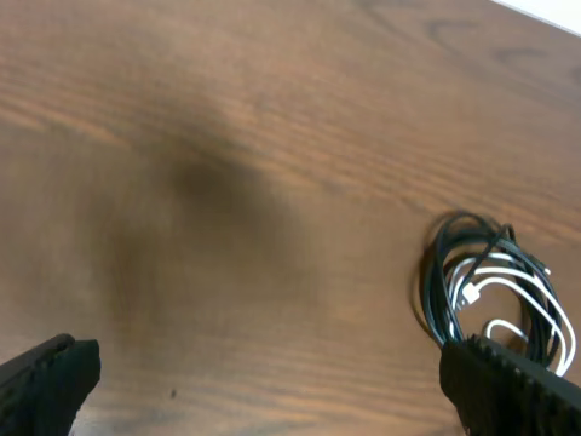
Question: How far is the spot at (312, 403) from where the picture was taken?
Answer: 28.1 cm

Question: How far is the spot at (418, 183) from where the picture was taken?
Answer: 38.6 cm

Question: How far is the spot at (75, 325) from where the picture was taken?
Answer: 24.4 cm

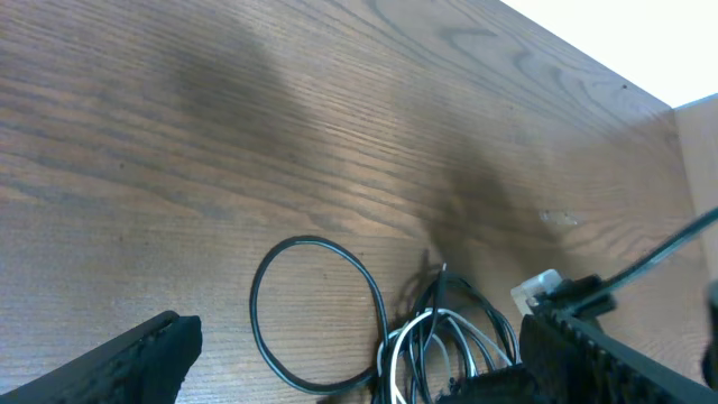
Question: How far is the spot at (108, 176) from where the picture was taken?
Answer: 22.3 cm

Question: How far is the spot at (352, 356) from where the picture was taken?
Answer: 28.4 cm

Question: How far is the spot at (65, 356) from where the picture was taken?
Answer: 19.6 cm

